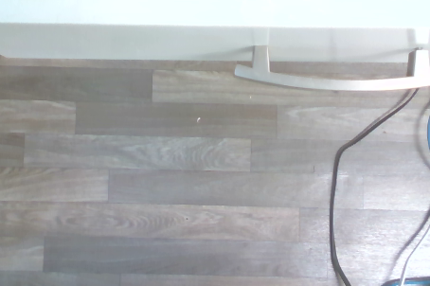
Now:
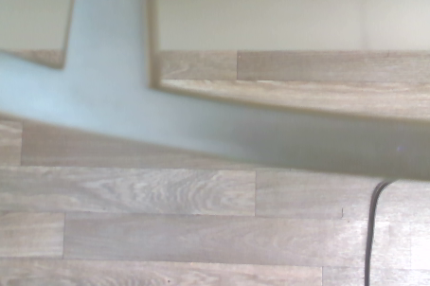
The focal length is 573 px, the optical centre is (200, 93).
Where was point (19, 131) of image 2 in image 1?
[73, 108]
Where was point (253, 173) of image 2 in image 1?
[249, 140]
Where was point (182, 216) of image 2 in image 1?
[196, 171]
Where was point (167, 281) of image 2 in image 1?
[185, 219]
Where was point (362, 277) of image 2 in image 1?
[327, 214]
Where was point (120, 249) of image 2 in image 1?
[150, 196]
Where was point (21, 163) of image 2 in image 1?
[75, 132]
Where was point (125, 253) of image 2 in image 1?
[154, 198]
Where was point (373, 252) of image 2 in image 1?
[336, 197]
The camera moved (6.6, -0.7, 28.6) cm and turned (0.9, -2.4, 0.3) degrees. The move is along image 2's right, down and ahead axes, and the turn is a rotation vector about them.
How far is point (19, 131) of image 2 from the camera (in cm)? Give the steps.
Match in image 1: (73, 108)
Lens distortion: small
With the camera's turn undone = (73, 108) rotated by (-0.9, 2.4, -0.3) degrees = (98, 117)
Disparity in x = 98 - 19 = 79 px
Pixels from centre = 98 - 200 = -102 px
Depth = (focal length × move right - pixels from centre × move ahead) / disparity = (573 × 6.6 - (-102) × 28.6) / 79 = (3781.8 - (-2917.2)) / 79 = 6699 / 79 = 84.8 cm
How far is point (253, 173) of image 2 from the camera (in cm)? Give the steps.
Match in image 1: (249, 140)
Lens distortion: small
With the camera's turn undone = (249, 140) rotated by (-0.9, 2.4, -0.3) degrees = (274, 149)
Disparity in y = 149 - 173 = -24 px
Pixels from centre = 149 - 93 = 56 px
Depth = (focal length × move down - pixels from centre × move ahead) / disparity = (573 × (-0.7) - 56 × 28.6) / (-24) = (-401.1 - 1601.6) / (-24) = -2002.7 / (-24) = 83.4 cm
